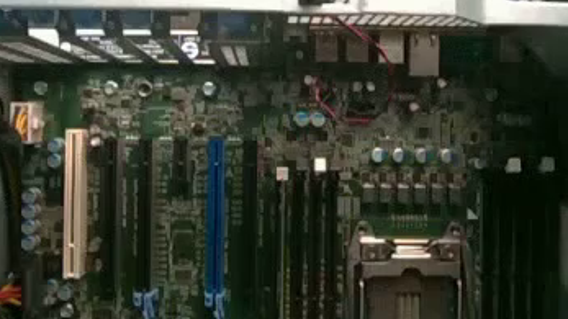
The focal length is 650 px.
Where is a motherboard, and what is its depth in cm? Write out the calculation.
Pixel: (244, 233)
Edge pixels: (41, 268), (482, 232)
Size in the image = sqrt((482 - 41)^2 + (268 - 232)^2) = 442 px
True size: about 26.4 cm
Depth = focal length * true size / size in the image = 650 * 26.4 / 442 = 38.8 cm
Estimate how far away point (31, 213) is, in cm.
37.6
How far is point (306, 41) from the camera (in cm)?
38.3
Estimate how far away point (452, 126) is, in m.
0.39
